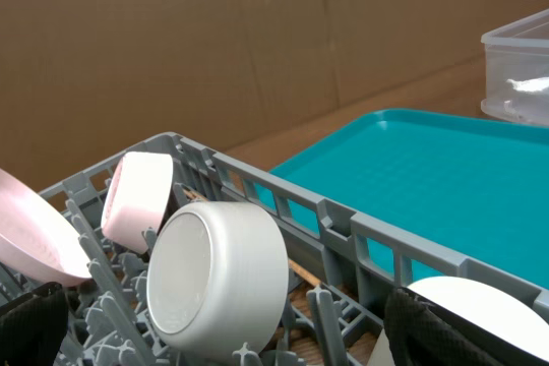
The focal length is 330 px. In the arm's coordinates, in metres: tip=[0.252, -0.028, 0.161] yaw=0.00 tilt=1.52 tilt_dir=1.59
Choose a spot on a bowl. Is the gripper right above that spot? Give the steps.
Bowl: at (210, 266)
Where the gripper would land: below the picture
Offset right in the picture ≈ -0.027 m
Offset up in the picture ≈ 0.081 m
Picture right, in the arm's axes = (cos(yaw), sin(yaw)) = (cos(0.00), sin(0.00)) = (1.000, 0.000)
Picture up, in the arm's axes = (-sin(yaw), cos(yaw)) = (0.000, 1.000)
Move = offset right · picture right + offset up · picture up = -0.027 · (1.000, 0.000) + 0.081 · (0.000, 1.000) = (-0.027, 0.081) m
Target = tip + move = (0.252, -0.028) + (-0.027, 0.081) = (0.225, 0.053) m
Length of the move = √((-0.027)² + 0.081²) = 0.085 m
Lined up (within 0.02 m)? 0.085 ≥ 0.02, so no
